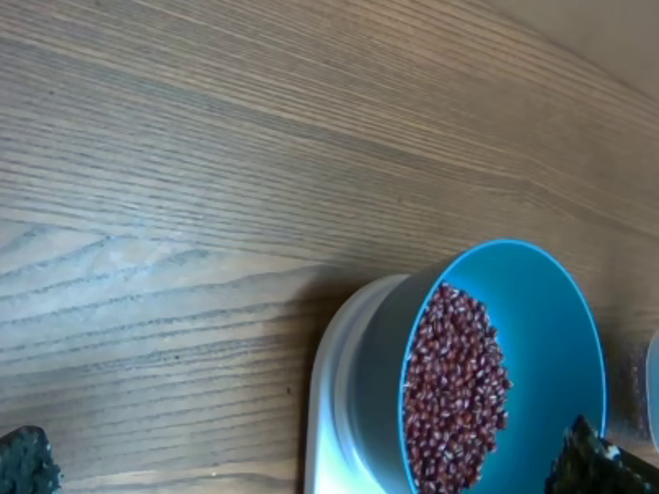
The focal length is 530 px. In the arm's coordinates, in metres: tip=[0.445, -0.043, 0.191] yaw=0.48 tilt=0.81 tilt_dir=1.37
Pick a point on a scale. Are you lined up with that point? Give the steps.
Scale: pixel (346, 401)
Where the gripper would land if it went straight down: (89, 386)
Error right in the picture ≈ 0.126 m
Error up in the picture ≈ -0.009 m
Picture right, in the arm's axes = (cos(yaw), sin(yaw)) = (cos(0.48), sin(0.48)) = (0.887, 0.462)
Picture up, in the arm's axes = (-sin(yaw), cos(yaw)) = (-0.462, 0.887)
Move = error right * picture right + error up * picture up = 0.126 * (0.887, 0.462) + (-0.009) * (-0.462, 0.887) = (0.116, 0.050) m
Goal = tip + move = (0.445, -0.043) + (0.116, 0.050) = (0.561, 0.007) m
Length of the move = sqrt(0.116^2 + 0.050^2) = 0.126 m
Lined up (within 0.02 m)? 0.126 >= 0.02, so no
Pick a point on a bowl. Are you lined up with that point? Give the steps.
Bowl: pixel (550, 351)
Where the gripper would land if it went straight down: (89, 386)
Error right in the picture ≈ 0.262 m
Error up in the picture ≈ 0.019 m
Picture right, in the arm's axes = (cos(yaw), sin(yaw)) = (cos(0.48), sin(0.48)) = (0.887, 0.462)
Picture up, in the arm's axes = (-sin(yaw), cos(yaw)) = (-0.462, 0.887)
Move = error right * picture right + error up * picture up = 0.262 * (0.887, 0.462) + 0.019 * (-0.462, 0.887) = (0.224, 0.138) m
Goal = tip + move = (0.445, -0.043) + (0.224, 0.138) = (0.669, 0.095) m
Length of the move = sqrt(0.224^2 + 0.138^2) = 0.263 m
Lined up (within 0.02 m)? 0.263 >= 0.02, so no
